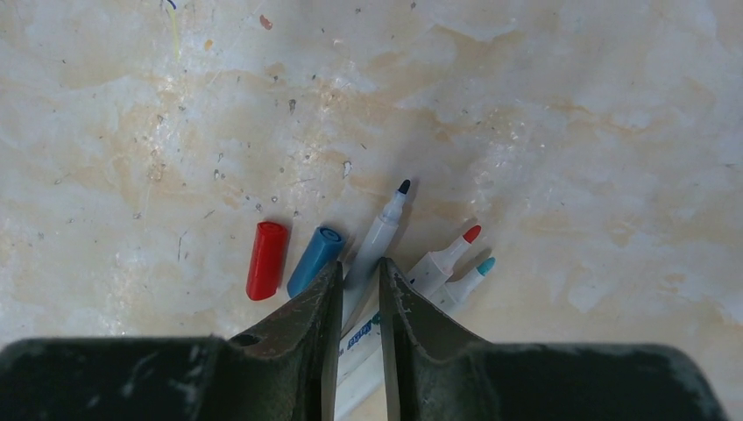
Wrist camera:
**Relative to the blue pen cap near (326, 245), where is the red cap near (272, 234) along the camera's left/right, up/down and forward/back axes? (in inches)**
0.8 inches to the left / 0.1 inches up / 0.1 inches forward

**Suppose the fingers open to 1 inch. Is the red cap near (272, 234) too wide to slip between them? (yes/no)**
No

